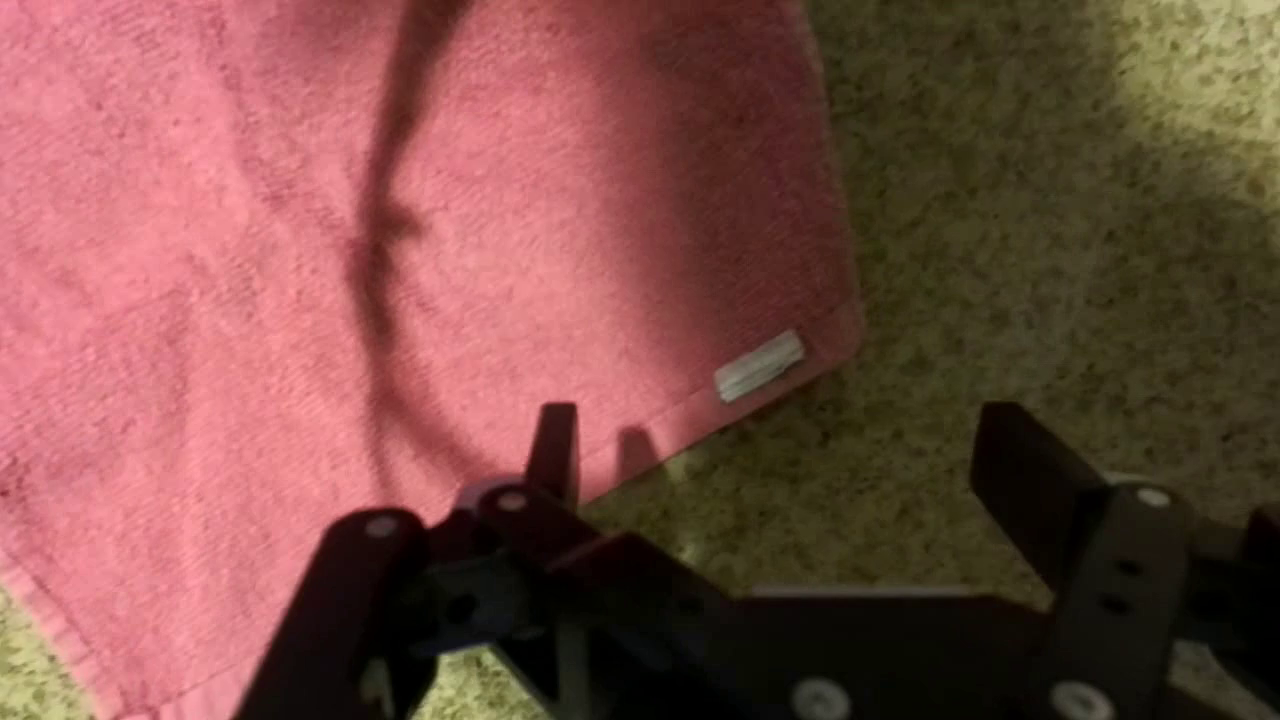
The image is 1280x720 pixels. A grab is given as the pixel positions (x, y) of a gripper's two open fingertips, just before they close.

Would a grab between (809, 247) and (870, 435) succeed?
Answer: No

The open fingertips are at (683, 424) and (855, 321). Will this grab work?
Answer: Yes

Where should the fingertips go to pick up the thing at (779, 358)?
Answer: [[731, 278], [802, 458]]

